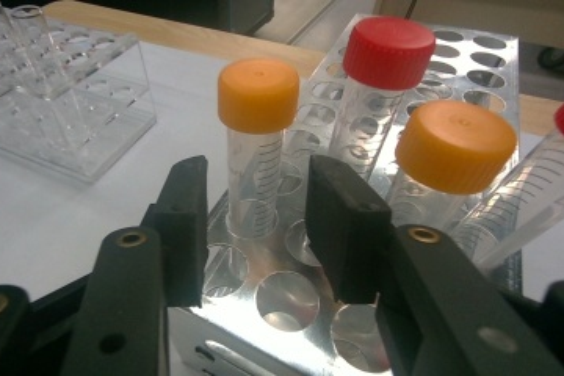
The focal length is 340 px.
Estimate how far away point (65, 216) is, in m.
0.220
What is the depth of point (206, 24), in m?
1.448
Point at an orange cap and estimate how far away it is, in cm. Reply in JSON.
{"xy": [458, 141], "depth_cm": 6.7}
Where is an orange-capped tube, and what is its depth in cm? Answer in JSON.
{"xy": [257, 82], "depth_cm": 8.3}
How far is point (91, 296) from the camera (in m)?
0.057
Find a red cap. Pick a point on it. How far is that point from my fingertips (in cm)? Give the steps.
Where the fingertips would meet: pixel (259, 207), depth ≈ 11.2 cm
Red cap: pixel (390, 46), depth ≈ 8.0 cm
Ahead = object depth - fingertip depth = 8.0 - 11.2 = -3.2 cm
Right of the fingertips ≈ 2.9 cm
Down from the fingertips ≈ -4.0 cm
Total distance = √(ahead² + right² + down²) = √((-3.2)² + 2.9² + (-4.0)²) = 5.9 cm
